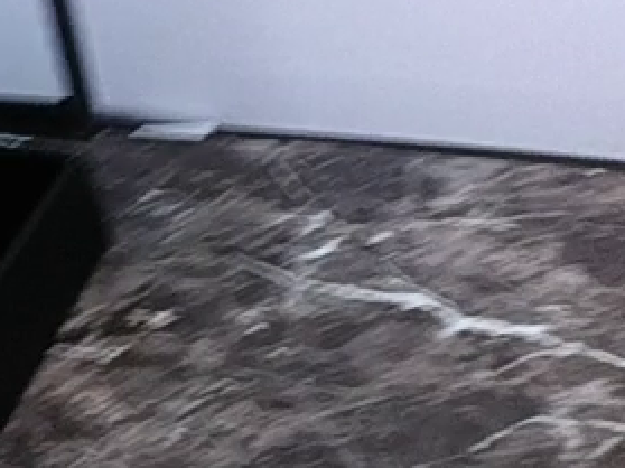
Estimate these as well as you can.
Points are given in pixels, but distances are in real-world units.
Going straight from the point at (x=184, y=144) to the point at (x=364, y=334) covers twenty-two centimetres.
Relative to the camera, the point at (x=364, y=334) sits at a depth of forty-three centimetres.
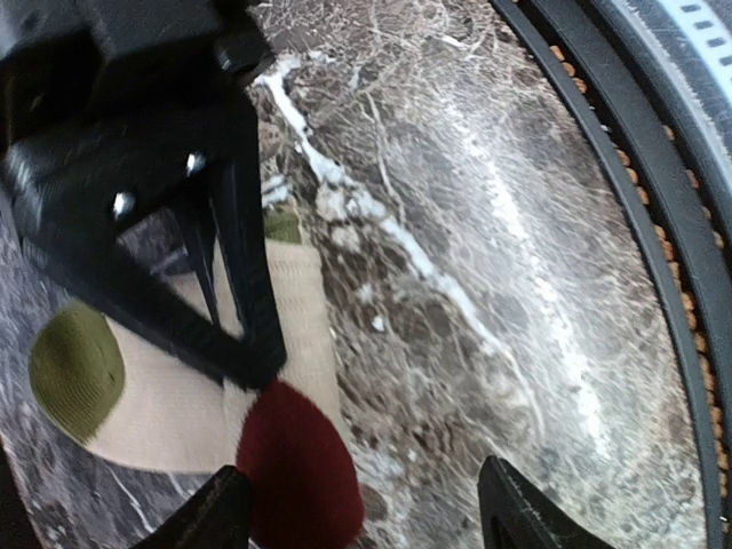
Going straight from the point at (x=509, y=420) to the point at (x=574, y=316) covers four centimetres.
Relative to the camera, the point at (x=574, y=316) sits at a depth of twelve centimetres.
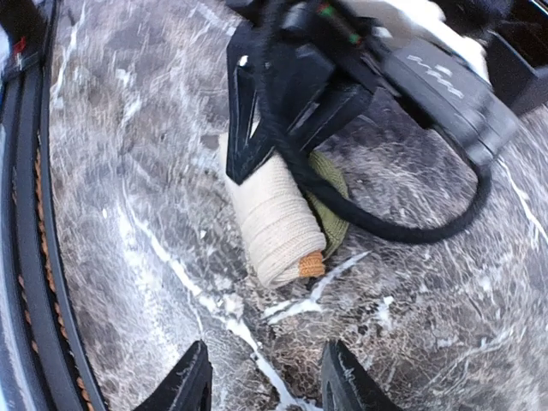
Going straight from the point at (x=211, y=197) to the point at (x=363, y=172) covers ten centimetres.
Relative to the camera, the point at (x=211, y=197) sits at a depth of eighteen centimetres.
